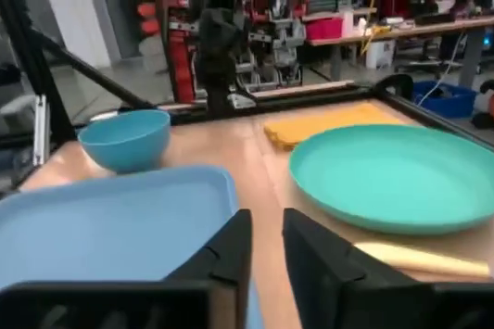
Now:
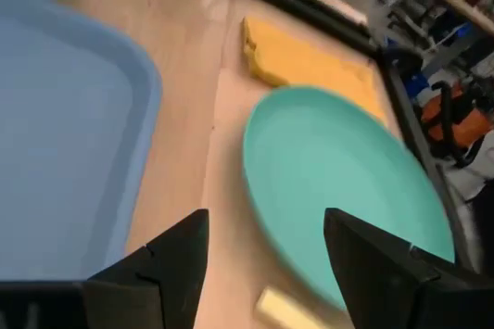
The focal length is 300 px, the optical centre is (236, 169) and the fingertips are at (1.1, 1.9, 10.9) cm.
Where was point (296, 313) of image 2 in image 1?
[398, 250]
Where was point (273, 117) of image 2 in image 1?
[307, 158]
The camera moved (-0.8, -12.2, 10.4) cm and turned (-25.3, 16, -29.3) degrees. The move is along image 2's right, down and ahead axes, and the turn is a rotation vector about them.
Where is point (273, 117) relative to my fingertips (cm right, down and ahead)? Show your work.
In image 1: (307, 158)
Lens distortion: small
Corrected for the turn = (307, 158) rotated by (25.3, -16, 29.3) degrees = (258, 41)
Parallax in y = 41 − 117 = -76 px
Pixels from centre = 41 − 169 = -128 px
Depth = (focal length × move down − pixels from centre × move ahead) / parallax = (300 × (-12.2) − (-128) × 10.4) / (-76) = (-3660 − (-1331.2)) / (-76) = -2328.8 / (-76) = 30.6 cm
Right of the camera = (x − centre x) × depth / focal length = (273 − 236) × 30.6 / 300 = 3.8 cm
Down from the camera = (y − centre y) × depth / focal length = (117 − 169) × 30.6 / 300 = -5.3 cm
From the fingertips = (right, down, depth) − fingertips = (3.8, -5.3, 30.6) − (1.1, 1.9, 10.9) = (2.7, -7.2, 19.7) cm
Would closing now pinch that exact spot? no
